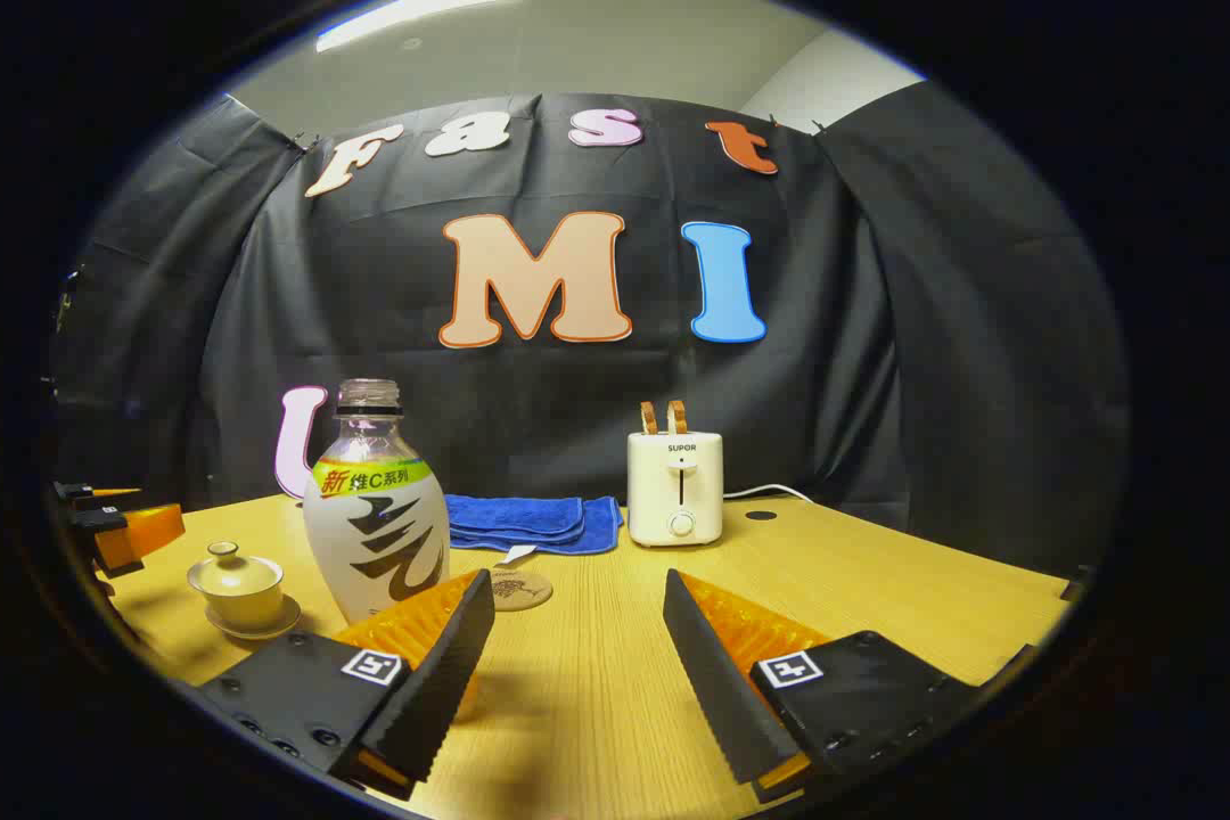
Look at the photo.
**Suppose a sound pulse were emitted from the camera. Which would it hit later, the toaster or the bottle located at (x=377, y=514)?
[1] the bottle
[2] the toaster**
2

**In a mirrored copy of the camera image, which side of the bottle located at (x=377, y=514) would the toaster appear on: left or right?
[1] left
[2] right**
1

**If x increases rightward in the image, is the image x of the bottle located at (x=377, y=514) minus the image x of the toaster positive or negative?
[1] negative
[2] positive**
1

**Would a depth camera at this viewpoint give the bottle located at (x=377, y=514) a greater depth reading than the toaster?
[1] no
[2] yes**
1

